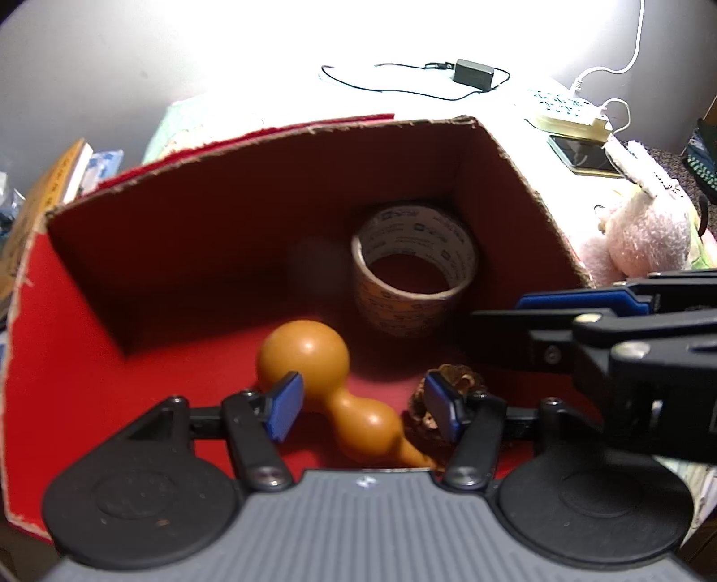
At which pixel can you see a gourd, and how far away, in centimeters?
<323, 376>, 17.8 cm
